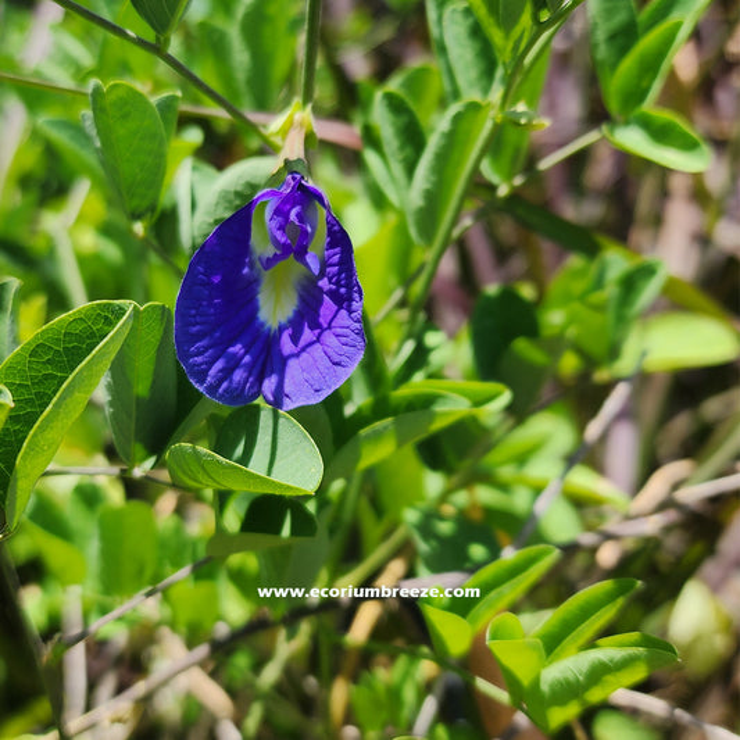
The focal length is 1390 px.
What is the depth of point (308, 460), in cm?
25.1
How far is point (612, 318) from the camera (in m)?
0.35
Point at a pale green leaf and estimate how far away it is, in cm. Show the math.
Position in the image: (131, 145)
Opposite edges: (114, 82), (147, 214)
Size in pixels = √((147 - 114)² + (214 - 82)²) = 136 px
True size ≈ 2.7 cm
Depth = focal length × true size / size in pixels = 1390 × 2.7 / 136 = 27.6 cm
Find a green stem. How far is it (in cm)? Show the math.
Position in the image: (433, 658)
Opposite edges: (329, 635), (510, 697)
Size in pixels = √((510 - 329)² + (697 - 635)²) = 191 px
True size ≈ 4.0 cm
Depth = focal length × true size / size in pixels = 1390 × 4.0 / 191 = 29.1 cm
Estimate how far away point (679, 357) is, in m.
0.40
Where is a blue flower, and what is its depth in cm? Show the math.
Position in the image: (272, 303)
Opposite edges: (245, 403), (303, 178)
Size in pixels = √((303 - 245)² + (403 - 178)²) = 232 px
True size ≈ 4.4 cm
Depth = focal length × true size / size in pixels = 1390 × 4.4 / 232 = 26.4 cm
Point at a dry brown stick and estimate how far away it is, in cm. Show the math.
Position in the image: (188, 664)
Opposite edges: (49, 736), (346, 600)
Size in pixels = √((346 - 49)² + (736 - 600)²) = 327 px
True size ≈ 7.3 cm
Depth = focal length × true size / size in pixels = 1390 × 7.3 / 327 = 31.0 cm
